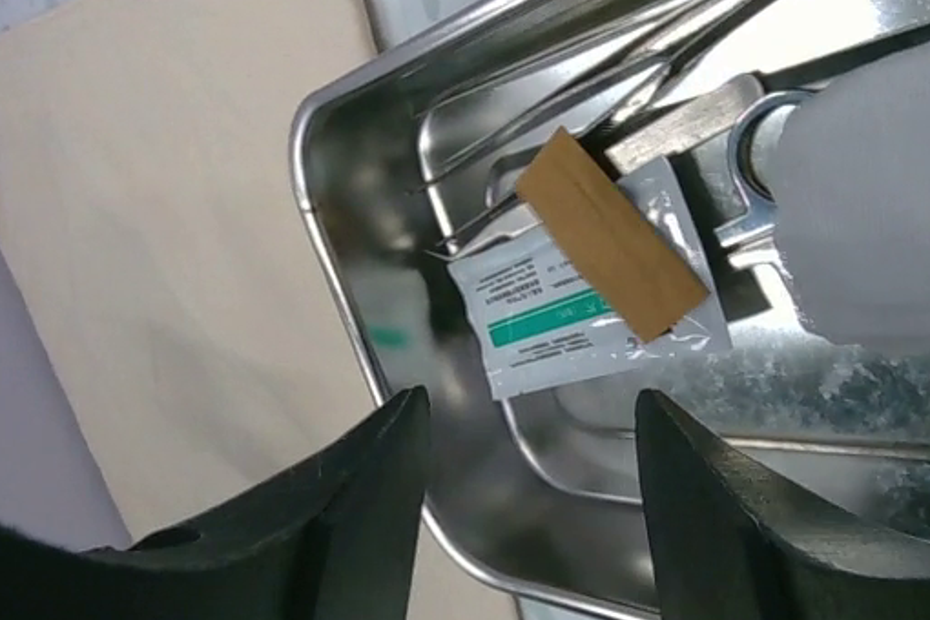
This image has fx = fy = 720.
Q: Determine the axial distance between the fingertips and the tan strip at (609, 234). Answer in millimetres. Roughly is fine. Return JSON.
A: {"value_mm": 54}
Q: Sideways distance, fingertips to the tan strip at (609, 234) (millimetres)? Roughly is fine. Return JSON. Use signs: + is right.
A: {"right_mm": 20}
